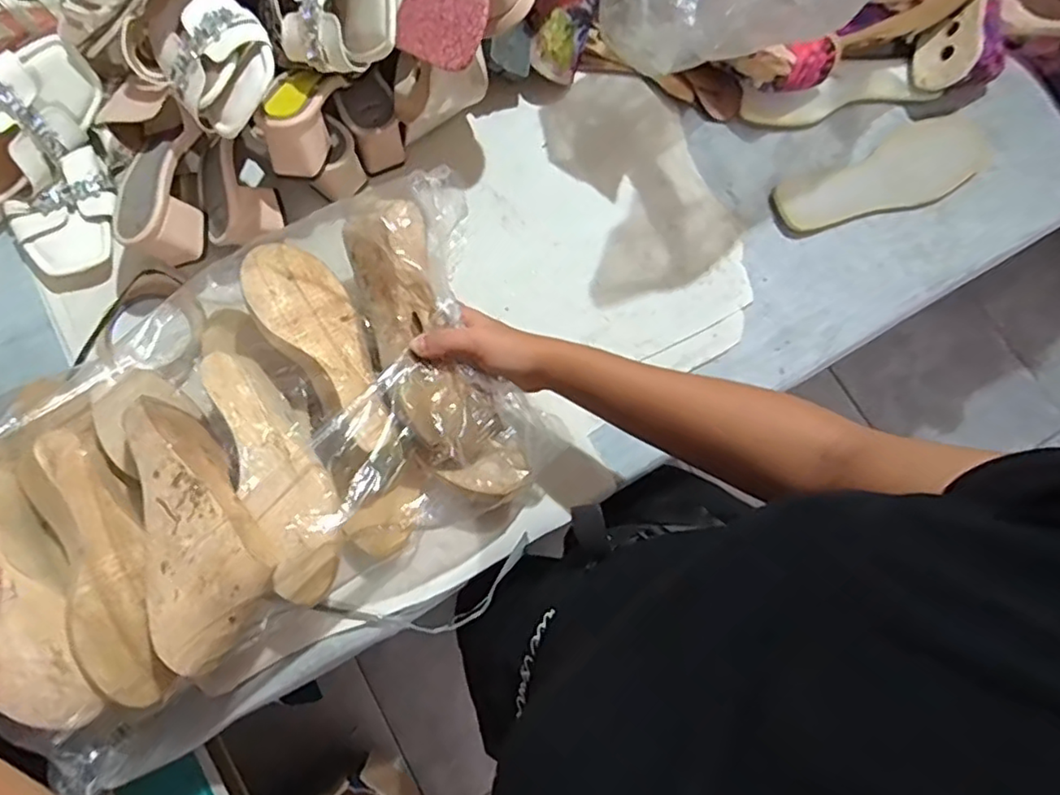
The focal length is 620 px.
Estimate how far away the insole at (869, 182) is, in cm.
66.1
